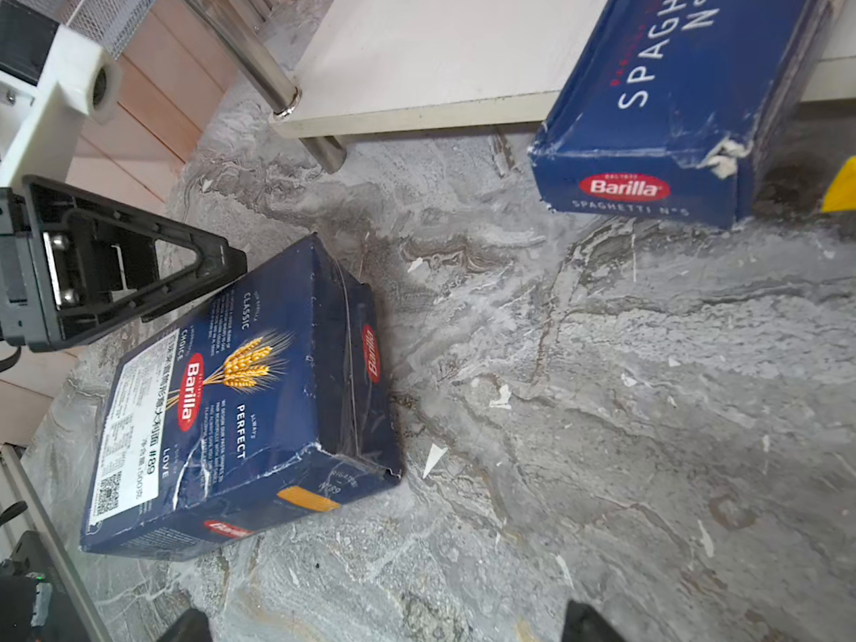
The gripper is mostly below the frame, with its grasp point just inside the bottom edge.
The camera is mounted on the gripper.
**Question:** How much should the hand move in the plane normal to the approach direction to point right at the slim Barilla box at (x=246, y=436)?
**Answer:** 2.9 in left, 1.6 in down

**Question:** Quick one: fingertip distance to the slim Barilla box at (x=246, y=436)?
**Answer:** 6.2 in

